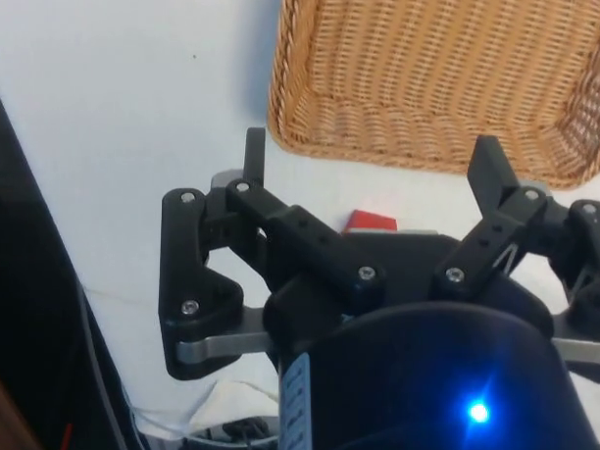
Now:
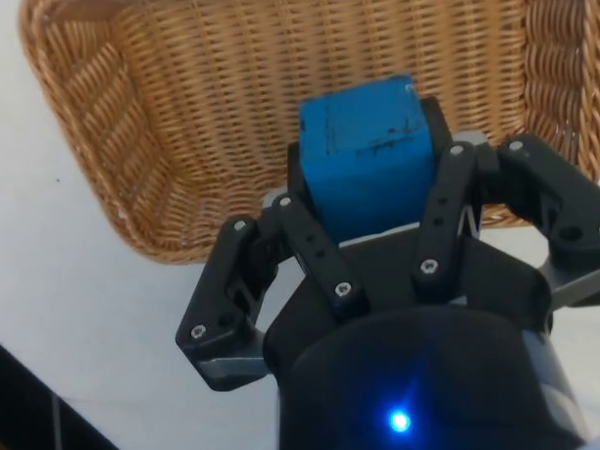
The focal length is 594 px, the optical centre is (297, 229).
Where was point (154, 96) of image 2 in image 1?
[325, 16]
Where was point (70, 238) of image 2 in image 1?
[172, 108]
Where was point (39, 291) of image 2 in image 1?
[112, 147]
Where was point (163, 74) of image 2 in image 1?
[343, 1]
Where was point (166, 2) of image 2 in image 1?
out of view
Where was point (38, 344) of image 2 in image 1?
[77, 196]
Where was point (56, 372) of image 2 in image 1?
[77, 226]
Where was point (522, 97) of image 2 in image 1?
[564, 103]
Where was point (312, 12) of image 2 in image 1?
out of view
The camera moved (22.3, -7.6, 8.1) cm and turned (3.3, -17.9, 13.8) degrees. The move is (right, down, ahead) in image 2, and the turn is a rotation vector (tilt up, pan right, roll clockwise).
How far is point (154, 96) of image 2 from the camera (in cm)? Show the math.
In image 1: (325, 16)
Lens distortion: small
Corrected for the turn = (325, 16) rotated by (-3.3, 17.9, -13.8) degrees = (465, 21)
Parallax in x = 465 - 154 = 311 px
Pixels from centre = 465 - 297 = 168 px
Depth = (focal length × move right - pixels from centre × move ahead) / parallax = (594 × 22.3 - 168 × 8.1) / 311 = (13246.2 - 1360.8) / 311 = 11885.4 / 311 = 38.2 cm
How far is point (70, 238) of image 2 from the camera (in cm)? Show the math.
In image 1: (172, 108)
Lens distortion: small
Corrected for the turn = (172, 108) rotated by (-3.3, 17.9, -13.8) degrees = (338, 156)
Parallax in x = 338 - 70 = 268 px
Pixels from centre = 338 - 297 = 41 px
Depth = (focal length × move right - pixels from centre × move ahead) / parallax = (594 × 22.3 - 41 × 8.1) / 268 = (13246.2 - 332.1) / 268 = 12914.1 / 268 = 48.2 cm
